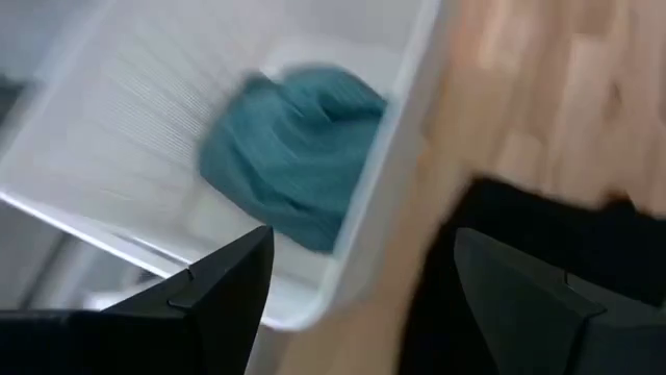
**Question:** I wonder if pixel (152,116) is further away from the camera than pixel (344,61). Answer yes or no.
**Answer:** no

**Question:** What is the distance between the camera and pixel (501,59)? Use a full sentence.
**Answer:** The picture puts pixel (501,59) at a depth of 43.4 centimetres.

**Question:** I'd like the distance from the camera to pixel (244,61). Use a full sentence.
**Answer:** Pixel (244,61) appears at a camera distance of 48.1 centimetres.

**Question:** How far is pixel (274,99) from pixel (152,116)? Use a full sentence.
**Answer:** From pixel (274,99) to pixel (152,116) it is 14.9 centimetres.

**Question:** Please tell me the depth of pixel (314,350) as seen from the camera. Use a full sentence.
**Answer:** Pixel (314,350) is at a depth of 37.1 centimetres.

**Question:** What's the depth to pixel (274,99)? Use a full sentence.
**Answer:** Pixel (274,99) sits 33.4 centimetres from the camera.

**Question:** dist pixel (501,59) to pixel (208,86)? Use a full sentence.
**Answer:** A straight line from pixel (501,59) to pixel (208,86) would be 38.1 centimetres long.

